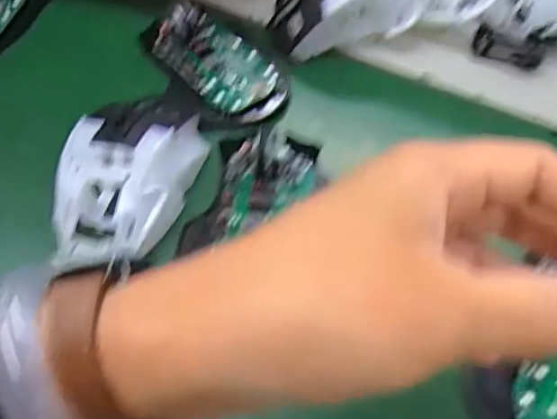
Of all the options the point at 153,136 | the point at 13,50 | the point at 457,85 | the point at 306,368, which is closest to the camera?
the point at 306,368

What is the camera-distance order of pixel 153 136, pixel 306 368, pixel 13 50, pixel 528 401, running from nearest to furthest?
pixel 306 368
pixel 528 401
pixel 153 136
pixel 13 50

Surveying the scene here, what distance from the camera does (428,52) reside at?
36.6cm

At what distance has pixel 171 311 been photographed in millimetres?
133

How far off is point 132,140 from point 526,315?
21.7 centimetres

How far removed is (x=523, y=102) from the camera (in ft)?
1.120

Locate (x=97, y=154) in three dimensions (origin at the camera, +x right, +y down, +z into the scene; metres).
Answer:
(-0.093, -0.028, 0.294)

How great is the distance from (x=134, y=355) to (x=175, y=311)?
13mm

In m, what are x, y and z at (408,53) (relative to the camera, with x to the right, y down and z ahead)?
(0.082, -0.099, 0.367)

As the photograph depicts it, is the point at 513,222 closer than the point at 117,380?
No

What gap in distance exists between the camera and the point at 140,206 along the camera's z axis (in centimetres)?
28.6

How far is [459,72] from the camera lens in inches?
14.00

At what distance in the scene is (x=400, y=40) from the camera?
0.373 m

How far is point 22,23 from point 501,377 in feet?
1.269

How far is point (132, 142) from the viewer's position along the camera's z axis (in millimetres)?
295

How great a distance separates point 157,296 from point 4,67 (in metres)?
0.331

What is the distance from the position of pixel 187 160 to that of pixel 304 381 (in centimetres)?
19.9

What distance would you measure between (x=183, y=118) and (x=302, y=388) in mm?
221

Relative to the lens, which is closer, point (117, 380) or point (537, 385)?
point (117, 380)

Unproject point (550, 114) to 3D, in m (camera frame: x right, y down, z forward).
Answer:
(0.156, -0.054, 0.335)

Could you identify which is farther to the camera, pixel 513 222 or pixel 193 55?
pixel 193 55

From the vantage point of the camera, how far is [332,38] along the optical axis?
362 mm

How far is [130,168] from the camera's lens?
0.954 feet
